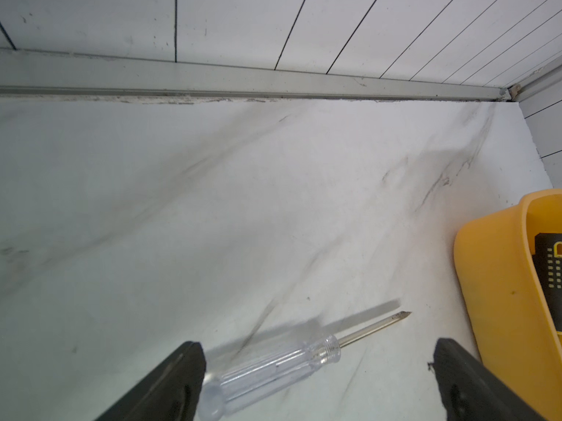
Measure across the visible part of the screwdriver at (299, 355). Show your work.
Real size ≈ 1.9 cm
Endpoints: (294, 345), (309, 375)
Size in pixels = √((309 − 294)² + (375 − 345)²) = 34 px
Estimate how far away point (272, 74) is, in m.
0.202
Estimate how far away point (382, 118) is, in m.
0.242
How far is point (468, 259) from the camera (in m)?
0.213
